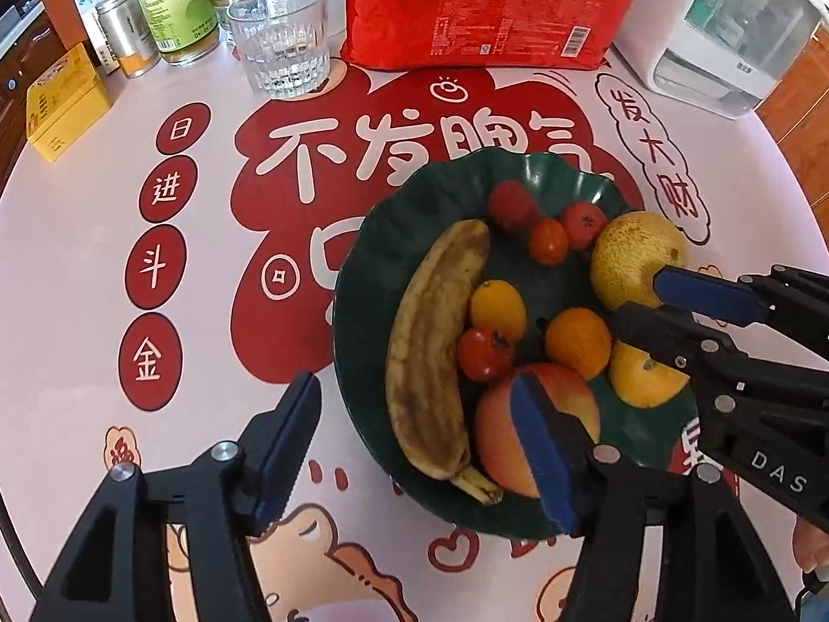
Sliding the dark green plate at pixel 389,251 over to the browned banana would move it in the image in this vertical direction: down.
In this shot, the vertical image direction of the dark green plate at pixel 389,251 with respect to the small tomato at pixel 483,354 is up.
